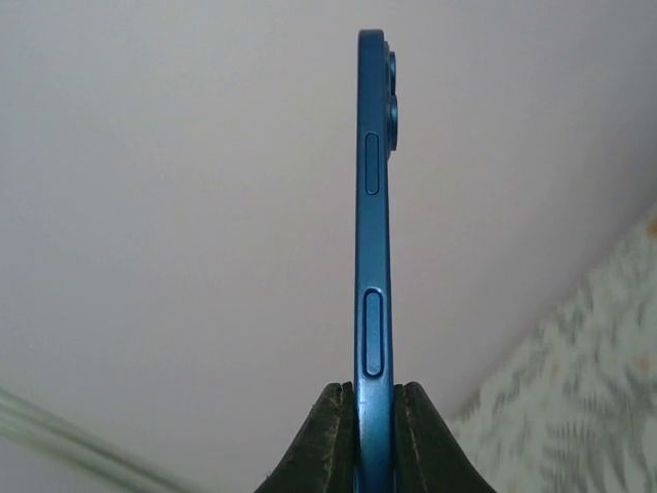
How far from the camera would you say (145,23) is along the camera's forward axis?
441 mm

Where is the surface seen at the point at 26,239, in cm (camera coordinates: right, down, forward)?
(-33.0, -0.7, 51.1)

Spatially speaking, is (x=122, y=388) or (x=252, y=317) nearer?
(x=252, y=317)

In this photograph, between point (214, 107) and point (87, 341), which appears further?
point (87, 341)

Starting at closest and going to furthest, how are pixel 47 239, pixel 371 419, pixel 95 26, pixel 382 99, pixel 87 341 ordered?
pixel 371 419
pixel 382 99
pixel 95 26
pixel 47 239
pixel 87 341

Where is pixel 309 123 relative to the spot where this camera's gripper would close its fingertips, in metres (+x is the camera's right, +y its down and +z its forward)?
(-0.029, -0.160, 0.364)

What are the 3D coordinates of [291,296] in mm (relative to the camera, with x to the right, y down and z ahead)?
(-43, 58, 525)

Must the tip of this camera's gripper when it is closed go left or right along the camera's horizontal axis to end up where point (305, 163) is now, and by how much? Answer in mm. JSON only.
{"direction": "left", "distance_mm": 33}

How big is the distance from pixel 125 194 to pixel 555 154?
1.521 ft

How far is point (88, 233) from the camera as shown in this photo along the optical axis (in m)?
0.51

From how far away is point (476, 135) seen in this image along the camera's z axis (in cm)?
45.6

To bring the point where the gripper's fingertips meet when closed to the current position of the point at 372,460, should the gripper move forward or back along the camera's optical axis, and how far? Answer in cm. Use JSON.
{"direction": "back", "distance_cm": 2.0}

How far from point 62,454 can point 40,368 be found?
0.367 feet

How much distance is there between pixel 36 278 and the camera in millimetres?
527

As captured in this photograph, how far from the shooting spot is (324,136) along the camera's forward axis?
46.2 cm

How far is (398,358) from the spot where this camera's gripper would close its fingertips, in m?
0.47

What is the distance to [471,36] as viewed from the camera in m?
0.43

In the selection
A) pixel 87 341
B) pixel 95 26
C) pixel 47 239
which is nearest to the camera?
pixel 95 26

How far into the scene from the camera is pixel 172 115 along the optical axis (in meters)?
0.46

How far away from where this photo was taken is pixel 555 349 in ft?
1.54

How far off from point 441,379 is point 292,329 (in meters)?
0.20

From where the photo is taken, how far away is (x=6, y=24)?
447 millimetres

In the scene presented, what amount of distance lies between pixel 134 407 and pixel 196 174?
31.7cm

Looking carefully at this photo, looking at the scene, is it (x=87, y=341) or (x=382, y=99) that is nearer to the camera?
(x=382, y=99)

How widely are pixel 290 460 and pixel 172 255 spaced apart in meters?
0.48

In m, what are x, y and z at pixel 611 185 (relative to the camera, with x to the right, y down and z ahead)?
(0.315, -0.068, 0.468)

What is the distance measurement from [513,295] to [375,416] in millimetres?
489
